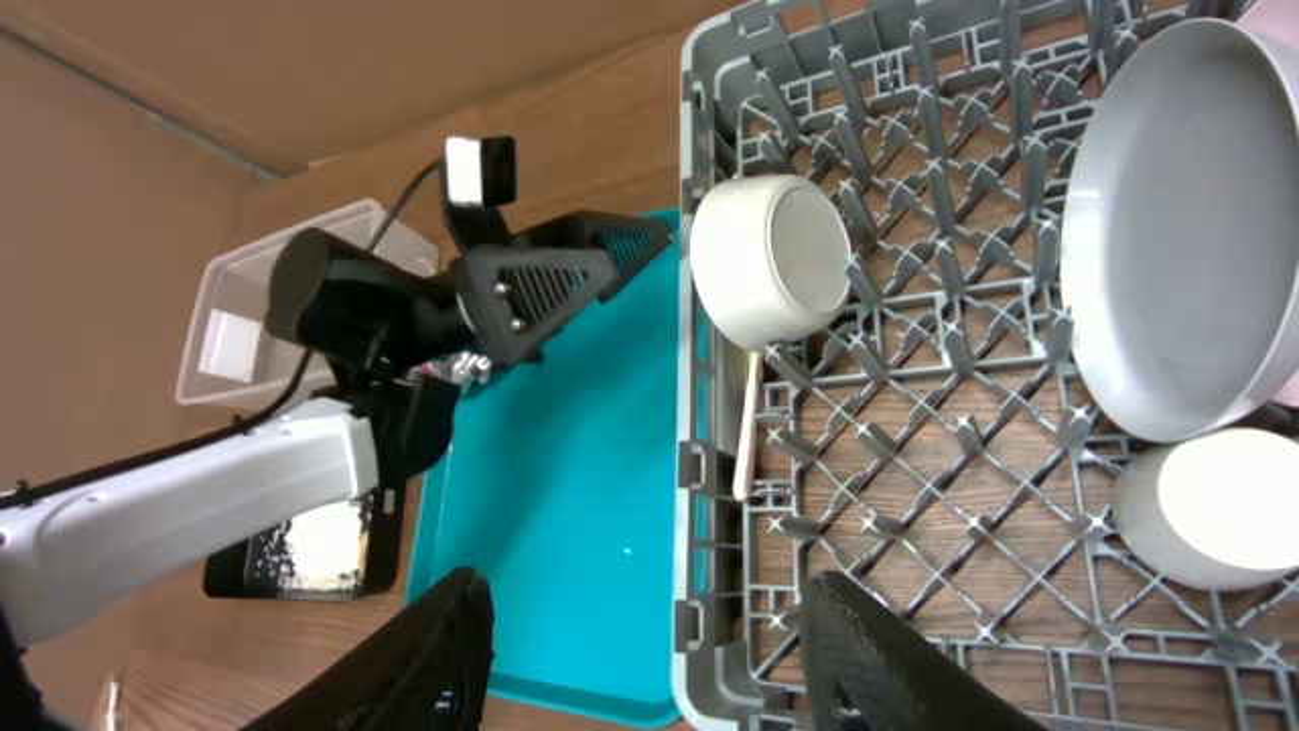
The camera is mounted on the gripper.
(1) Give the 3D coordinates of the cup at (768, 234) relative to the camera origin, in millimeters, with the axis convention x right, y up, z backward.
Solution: 74, 76, -392
